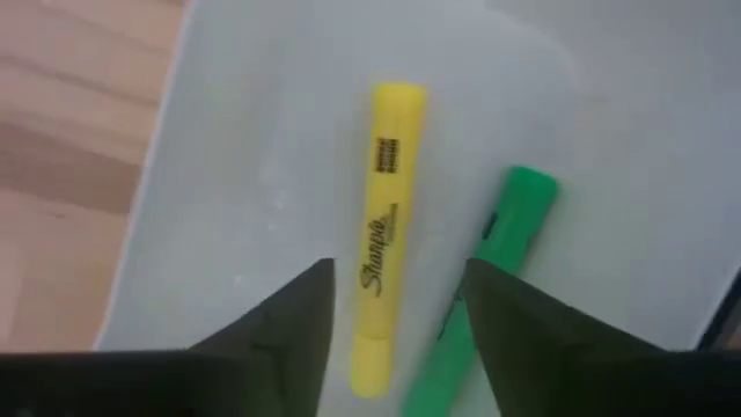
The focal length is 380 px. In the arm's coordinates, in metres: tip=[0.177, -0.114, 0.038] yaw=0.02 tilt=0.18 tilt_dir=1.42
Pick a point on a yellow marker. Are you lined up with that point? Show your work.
Yellow marker: at (400, 97)
Where the gripper would land: (394, 250)
Error right in the image ≈ 0.002 m
Error up in the image ≈ 0.054 m
Image right, in the arm's axes = (cos(yaw), sin(yaw)) = (cos(0.02), sin(0.02)) = (1.000, 0.020)
Image up, in the arm's axes = (-sin(yaw), cos(yaw)) = (-0.020, 1.000)
Move = error right × image right + error up × image up = 0.002 × (1.000, 0.020) + 0.054 × (-0.020, 1.000) = (0.001, 0.054) m
Target = tip + move = (0.177, -0.114) + (0.001, 0.054) = (0.178, -0.060) m
Length of the move = √(0.001² + 0.054²) = 0.054 m
Lined up (within 0.02 m)? 0.054 ≥ 0.02, so no
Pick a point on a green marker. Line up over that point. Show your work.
Green marker: at (530, 187)
Where the gripper would land: (394, 250)
Error right in the image ≈ 0.055 m
Error up in the image ≈ 0.021 m
Image right, in the arm's axes = (cos(yaw), sin(yaw)) = (cos(0.02), sin(0.02)) = (1.000, 0.020)
Image up, in the arm's axes = (-sin(yaw), cos(yaw)) = (-0.020, 1.000)
Move = error right × image right + error up × image up = 0.055 × (1.000, 0.020) + 0.021 × (-0.020, 1.000) = (0.055, 0.022) m
Target = tip + move = (0.177, -0.114) + (0.055, 0.022) = (0.232, -0.092) m
Length of the move = √(0.055² + 0.022²) = 0.059 m
Lined up already (within 0.02 m)? 0.059 ≥ 0.02, so no
